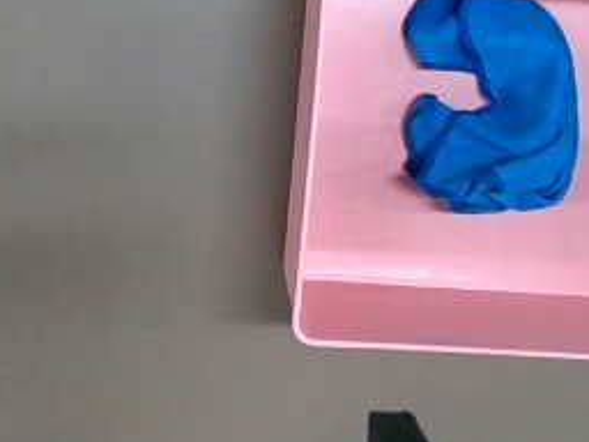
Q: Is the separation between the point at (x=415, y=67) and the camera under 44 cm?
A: nope
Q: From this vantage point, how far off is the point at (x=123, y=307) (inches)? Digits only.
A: 26
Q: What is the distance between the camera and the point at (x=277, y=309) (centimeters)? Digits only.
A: 67
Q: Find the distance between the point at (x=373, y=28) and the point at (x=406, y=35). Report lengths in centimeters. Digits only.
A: 2
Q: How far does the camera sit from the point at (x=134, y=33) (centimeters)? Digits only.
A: 60
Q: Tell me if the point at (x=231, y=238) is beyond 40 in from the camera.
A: nope
